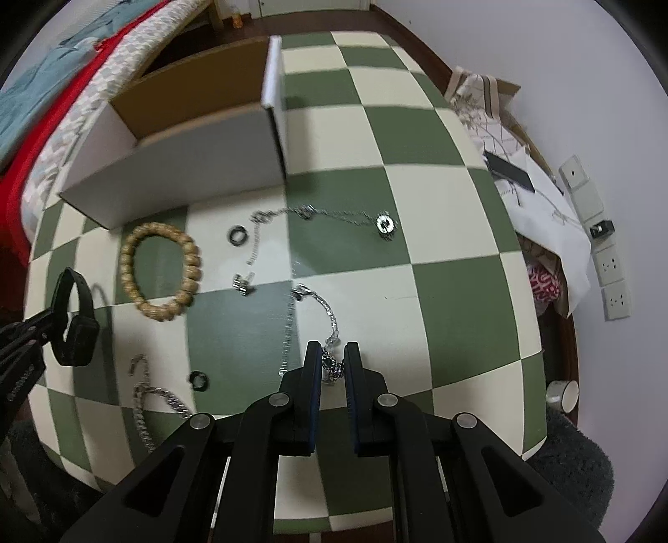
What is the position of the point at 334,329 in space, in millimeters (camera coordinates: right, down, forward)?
(1, 26, 146)

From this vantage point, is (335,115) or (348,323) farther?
(335,115)

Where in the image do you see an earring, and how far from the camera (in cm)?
(242, 286), 15.1 cm

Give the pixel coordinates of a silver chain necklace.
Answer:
(334, 326)

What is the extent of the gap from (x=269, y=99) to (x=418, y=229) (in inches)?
4.78

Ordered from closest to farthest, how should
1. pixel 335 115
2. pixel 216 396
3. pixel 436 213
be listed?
pixel 216 396, pixel 436 213, pixel 335 115

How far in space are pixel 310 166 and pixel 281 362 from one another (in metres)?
0.135

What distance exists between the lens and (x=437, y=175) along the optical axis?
0.174 m

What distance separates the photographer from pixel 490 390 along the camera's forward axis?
13.6cm

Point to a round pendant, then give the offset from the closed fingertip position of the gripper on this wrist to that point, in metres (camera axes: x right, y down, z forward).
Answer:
(384, 224), offset (0.032, -0.074, 0.028)

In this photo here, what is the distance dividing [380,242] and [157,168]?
15.0 cm

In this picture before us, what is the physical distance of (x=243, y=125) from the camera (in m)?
0.110

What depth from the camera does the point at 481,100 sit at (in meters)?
0.474

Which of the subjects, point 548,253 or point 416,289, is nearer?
point 416,289

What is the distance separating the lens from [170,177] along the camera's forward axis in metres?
0.132

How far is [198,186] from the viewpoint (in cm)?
15.0

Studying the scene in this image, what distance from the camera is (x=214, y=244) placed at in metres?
0.158

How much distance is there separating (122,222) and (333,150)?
0.186 meters

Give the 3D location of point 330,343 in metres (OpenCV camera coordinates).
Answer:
(-0.001, 0.034, 0.144)

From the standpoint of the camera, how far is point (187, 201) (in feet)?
0.529
